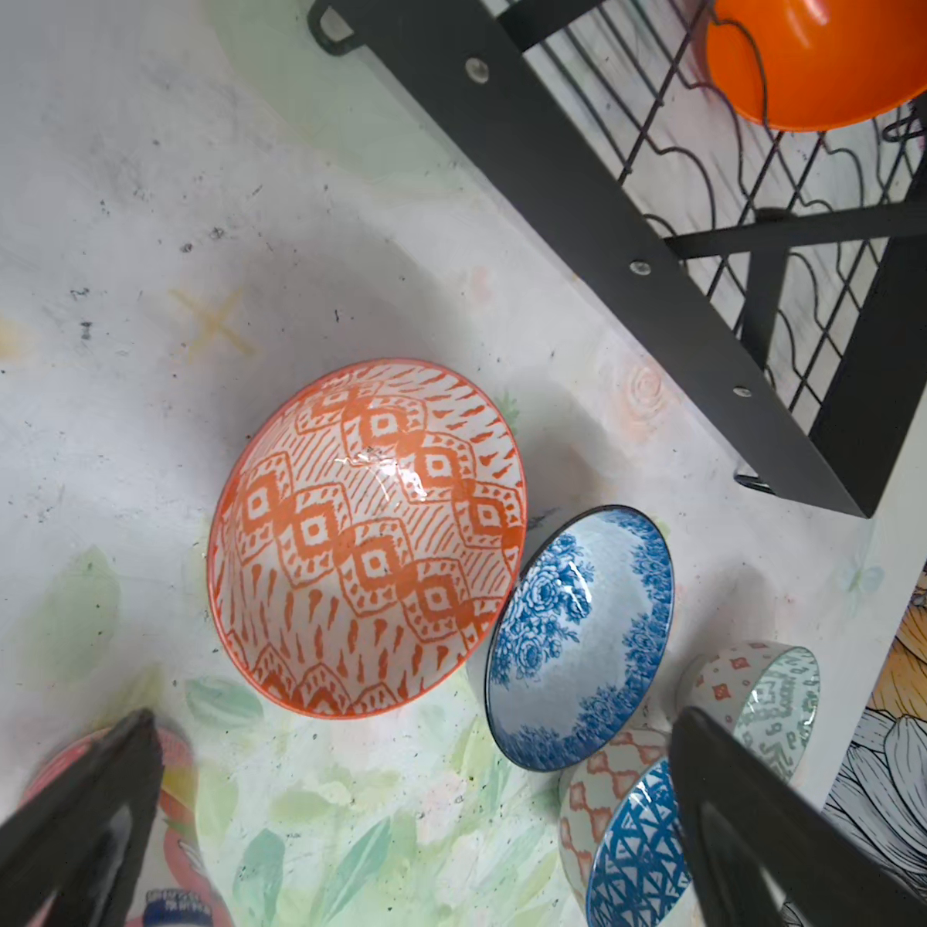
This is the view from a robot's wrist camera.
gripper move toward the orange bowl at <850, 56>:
21.8 centimeters to the right, 13.4 centimeters up, 24.6 centimeters forward
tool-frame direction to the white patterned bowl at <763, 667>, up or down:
down
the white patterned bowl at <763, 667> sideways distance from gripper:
22.5 centimeters to the right
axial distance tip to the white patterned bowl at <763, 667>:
17.5 centimeters
